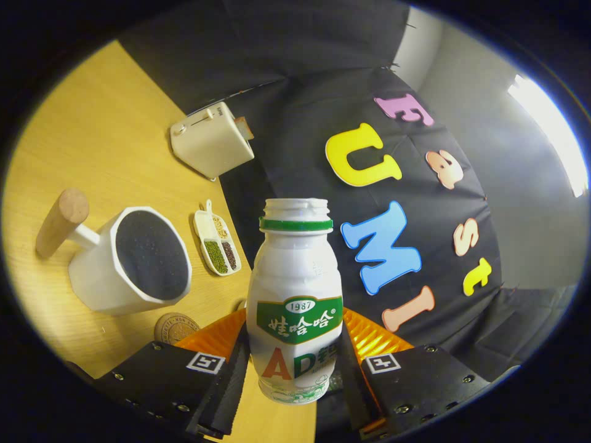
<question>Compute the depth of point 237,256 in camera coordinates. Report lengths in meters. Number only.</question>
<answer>0.435</answer>
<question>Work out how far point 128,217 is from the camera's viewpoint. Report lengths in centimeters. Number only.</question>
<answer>9.8</answer>
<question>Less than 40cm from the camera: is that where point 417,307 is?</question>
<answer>No.</answer>
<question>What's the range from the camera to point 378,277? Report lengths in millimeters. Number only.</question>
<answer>706</answer>
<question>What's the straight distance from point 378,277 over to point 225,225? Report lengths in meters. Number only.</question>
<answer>0.595</answer>
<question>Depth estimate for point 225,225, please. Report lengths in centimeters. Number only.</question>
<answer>46.4</answer>
